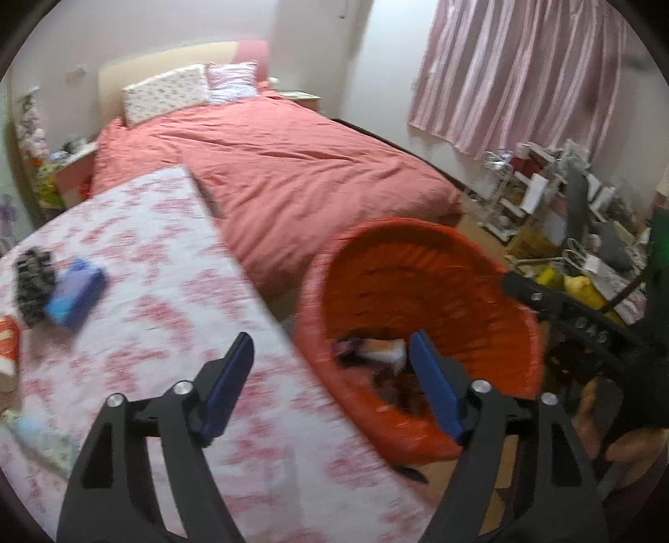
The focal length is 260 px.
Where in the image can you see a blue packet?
[75, 293]

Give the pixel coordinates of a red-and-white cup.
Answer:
[8, 347]

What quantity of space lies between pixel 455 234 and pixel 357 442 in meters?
0.273

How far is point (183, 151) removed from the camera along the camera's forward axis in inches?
36.22

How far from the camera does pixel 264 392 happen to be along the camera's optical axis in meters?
0.150

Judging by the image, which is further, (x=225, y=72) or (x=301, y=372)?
(x=225, y=72)

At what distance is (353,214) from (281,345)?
59.7 cm

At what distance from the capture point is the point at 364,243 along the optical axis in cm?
30.1

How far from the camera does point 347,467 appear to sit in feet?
0.409

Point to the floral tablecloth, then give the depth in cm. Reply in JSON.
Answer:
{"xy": [175, 267], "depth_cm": 20.3}

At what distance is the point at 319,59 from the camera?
2016mm

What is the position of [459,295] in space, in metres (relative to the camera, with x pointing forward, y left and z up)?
(0.337, -0.181, -0.032)

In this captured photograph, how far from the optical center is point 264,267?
0.571 metres

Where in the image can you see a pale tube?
(39, 438)

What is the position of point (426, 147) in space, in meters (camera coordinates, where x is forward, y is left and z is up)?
(2.234, -0.931, 1.257)

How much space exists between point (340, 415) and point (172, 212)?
0.270 meters

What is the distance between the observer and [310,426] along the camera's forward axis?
0.140 meters

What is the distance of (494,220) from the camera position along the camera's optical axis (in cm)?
172.2

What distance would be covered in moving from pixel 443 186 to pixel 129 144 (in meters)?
1.644

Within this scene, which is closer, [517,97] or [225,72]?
[517,97]

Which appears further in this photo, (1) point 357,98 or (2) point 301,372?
(1) point 357,98
